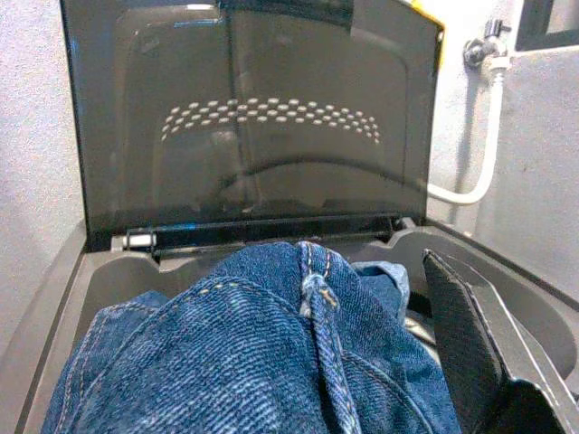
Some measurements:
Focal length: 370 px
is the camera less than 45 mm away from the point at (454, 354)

nope

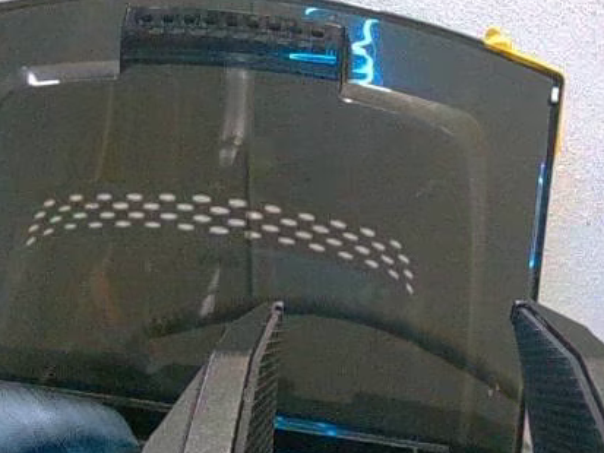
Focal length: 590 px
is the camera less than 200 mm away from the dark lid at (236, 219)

nope

